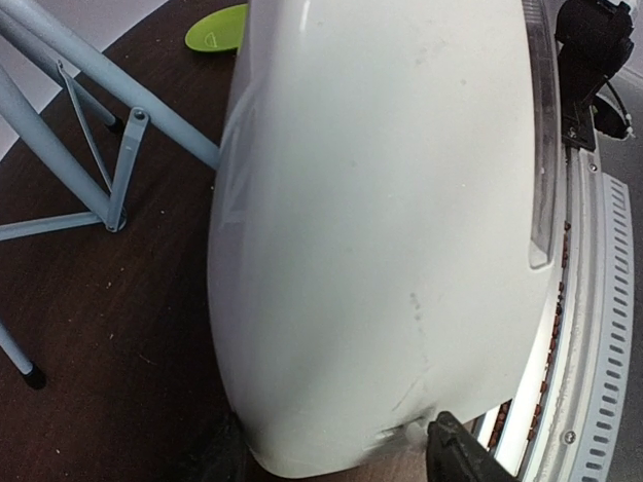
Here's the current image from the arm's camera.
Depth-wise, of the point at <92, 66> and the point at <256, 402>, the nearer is the point at <256, 402>.
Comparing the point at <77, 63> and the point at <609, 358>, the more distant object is the point at <609, 358>.
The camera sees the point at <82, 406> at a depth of 9 inches.
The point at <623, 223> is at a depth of 10 inches.
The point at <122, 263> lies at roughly 11 inches from the camera.
